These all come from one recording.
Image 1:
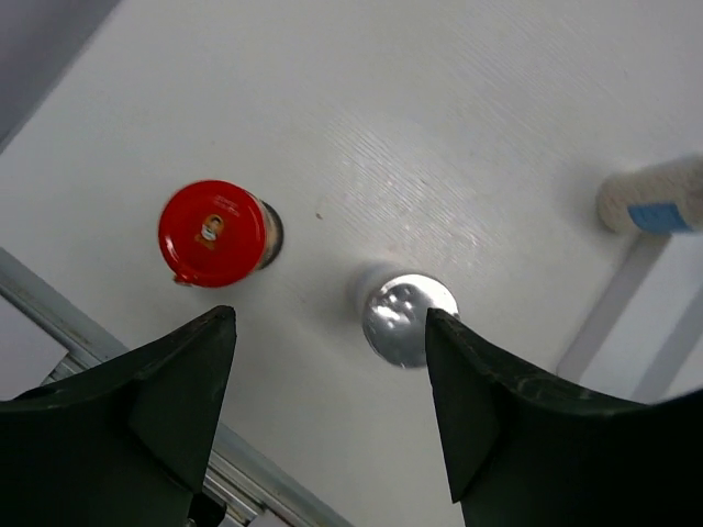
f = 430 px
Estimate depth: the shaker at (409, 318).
around 25.6 centimeters
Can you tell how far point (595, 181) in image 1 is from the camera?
around 40.7 centimeters
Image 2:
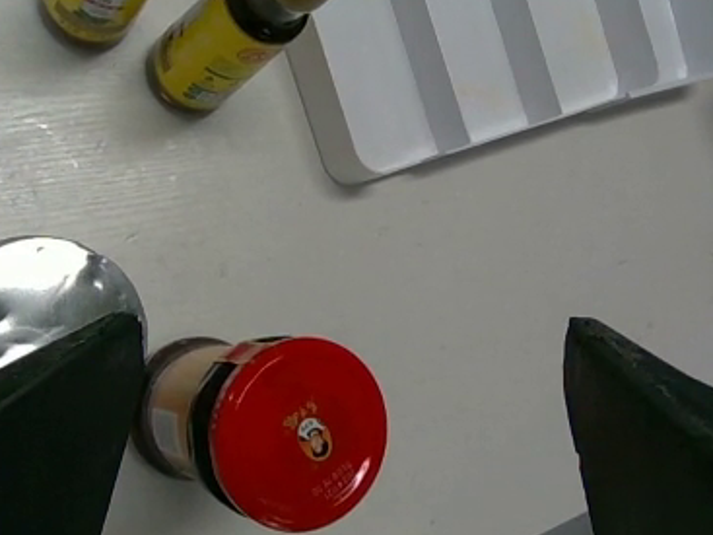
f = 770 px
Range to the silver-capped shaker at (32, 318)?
around 20.9 centimeters
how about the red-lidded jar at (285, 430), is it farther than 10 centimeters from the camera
yes
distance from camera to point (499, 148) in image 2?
around 49.7 centimeters
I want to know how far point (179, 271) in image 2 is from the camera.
around 38.2 centimeters
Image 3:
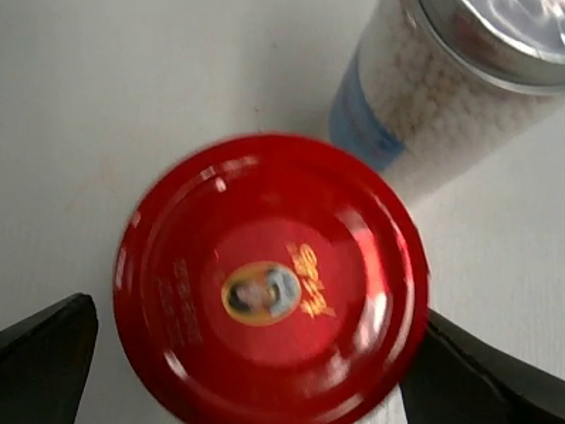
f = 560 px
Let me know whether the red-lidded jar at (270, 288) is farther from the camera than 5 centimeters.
yes
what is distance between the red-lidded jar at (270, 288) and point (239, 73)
around 17.5 centimeters
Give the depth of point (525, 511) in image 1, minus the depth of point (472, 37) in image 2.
-41.8 centimeters
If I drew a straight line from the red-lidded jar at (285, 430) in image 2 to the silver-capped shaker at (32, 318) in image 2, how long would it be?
around 9.1 centimeters
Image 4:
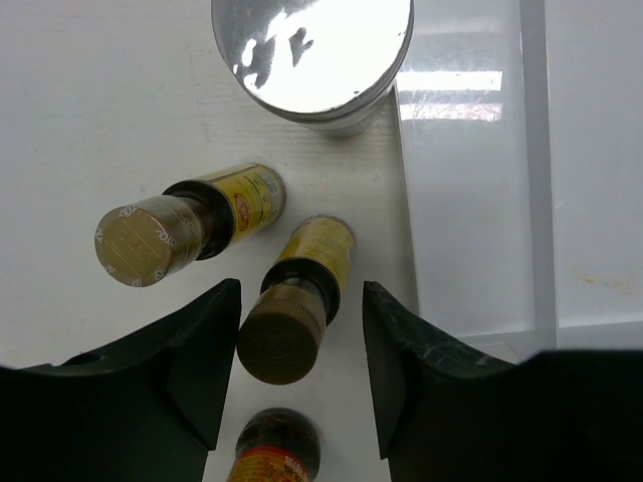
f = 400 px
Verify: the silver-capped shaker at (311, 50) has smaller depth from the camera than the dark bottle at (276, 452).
yes
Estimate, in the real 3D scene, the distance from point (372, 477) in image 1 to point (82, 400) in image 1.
around 39.9 centimeters
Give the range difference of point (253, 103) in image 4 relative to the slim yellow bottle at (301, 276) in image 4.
around 10.0 centimeters
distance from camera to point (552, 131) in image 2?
around 52.2 centimeters
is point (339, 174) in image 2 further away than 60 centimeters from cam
no
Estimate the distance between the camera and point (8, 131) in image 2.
around 34.7 centimeters
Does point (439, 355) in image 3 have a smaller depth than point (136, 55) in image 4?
yes
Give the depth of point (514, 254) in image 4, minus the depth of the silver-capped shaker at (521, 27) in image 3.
14.4 centimeters
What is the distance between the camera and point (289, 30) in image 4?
around 11.0 centimeters
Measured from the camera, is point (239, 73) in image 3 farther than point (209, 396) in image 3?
yes
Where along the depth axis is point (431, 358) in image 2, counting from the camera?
around 45.5 centimeters
